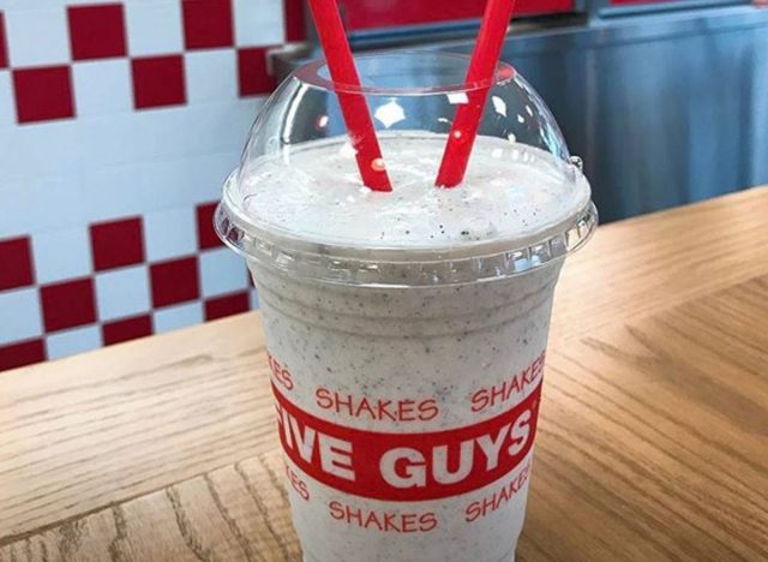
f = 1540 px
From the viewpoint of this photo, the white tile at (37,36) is 8.6 feet away.
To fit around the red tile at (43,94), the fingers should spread 0.3 feet.
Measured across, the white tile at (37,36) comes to 0.3 feet.
